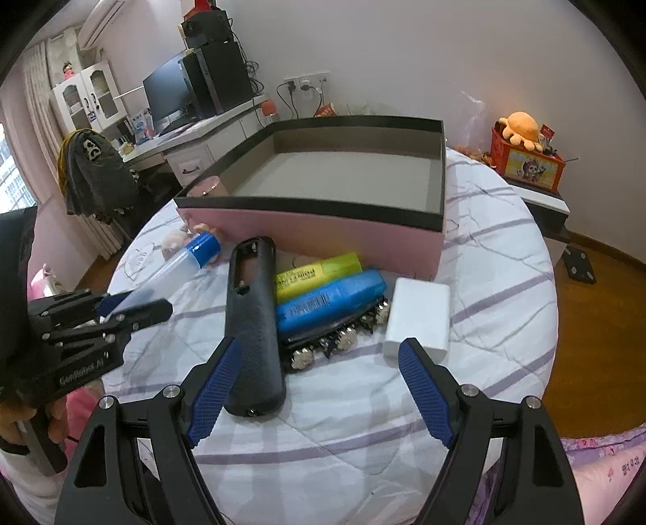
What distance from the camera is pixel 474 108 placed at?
2.225ft

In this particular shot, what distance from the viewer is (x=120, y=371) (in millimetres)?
169

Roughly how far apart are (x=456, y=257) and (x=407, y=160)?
0.18 m

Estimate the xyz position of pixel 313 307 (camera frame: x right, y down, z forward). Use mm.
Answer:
(-4, 21, 167)

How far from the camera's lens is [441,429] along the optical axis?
0.208ft

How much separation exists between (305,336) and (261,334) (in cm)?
2.9

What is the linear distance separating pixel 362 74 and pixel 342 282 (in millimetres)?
1136

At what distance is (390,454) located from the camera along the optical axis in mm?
106

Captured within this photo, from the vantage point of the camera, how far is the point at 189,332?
0.615 ft

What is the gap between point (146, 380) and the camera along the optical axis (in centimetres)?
16.1

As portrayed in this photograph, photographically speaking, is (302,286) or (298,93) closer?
(302,286)

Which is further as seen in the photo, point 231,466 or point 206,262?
point 206,262

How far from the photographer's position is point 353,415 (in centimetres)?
12.5

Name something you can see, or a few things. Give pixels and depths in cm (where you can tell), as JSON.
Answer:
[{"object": "yellow highlighter", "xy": [318, 272], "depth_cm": 18.6}, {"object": "black handle", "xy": [252, 318], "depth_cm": 15.9}, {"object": "orange plush", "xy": [521, 127]}, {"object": "studded black strip", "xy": [339, 341], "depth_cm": 15.1}, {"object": "white block", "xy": [418, 317], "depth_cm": 14.0}, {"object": "monitor", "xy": [165, 93], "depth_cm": 98.3}]

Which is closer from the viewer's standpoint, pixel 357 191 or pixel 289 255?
pixel 289 255

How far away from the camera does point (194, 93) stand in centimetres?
80.2

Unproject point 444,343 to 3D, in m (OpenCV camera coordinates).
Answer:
(0.072, 0.038, 0.126)

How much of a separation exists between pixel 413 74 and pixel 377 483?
1.23 metres
